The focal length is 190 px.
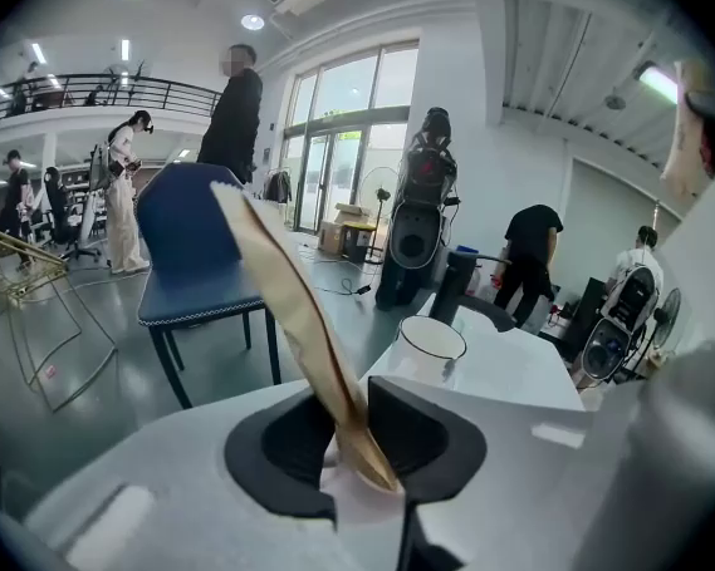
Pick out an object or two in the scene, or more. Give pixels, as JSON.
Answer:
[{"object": "tan strip", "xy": [295, 309]}]

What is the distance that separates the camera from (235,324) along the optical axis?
0.98 meters

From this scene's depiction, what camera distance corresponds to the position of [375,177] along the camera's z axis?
3.09 m

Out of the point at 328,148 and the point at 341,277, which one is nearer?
the point at 341,277

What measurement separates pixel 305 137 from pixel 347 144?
3.983 ft

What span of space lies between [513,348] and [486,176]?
2.74 m

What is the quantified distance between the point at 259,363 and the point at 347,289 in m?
1.13

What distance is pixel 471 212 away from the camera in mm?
2328

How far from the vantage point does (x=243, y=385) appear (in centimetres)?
64.6

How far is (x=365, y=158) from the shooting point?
10.413 feet

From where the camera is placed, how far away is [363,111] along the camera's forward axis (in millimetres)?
2828

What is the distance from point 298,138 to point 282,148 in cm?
58.6

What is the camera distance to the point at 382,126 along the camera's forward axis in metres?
2.84

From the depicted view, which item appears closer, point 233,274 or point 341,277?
point 233,274

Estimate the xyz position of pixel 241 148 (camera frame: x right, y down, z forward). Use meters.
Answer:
(-0.633, -0.766, 0.802)

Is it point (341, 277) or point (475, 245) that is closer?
point (341, 277)

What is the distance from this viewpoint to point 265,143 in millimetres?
3967

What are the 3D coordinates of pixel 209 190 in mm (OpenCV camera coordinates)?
(-561, -367, 555)
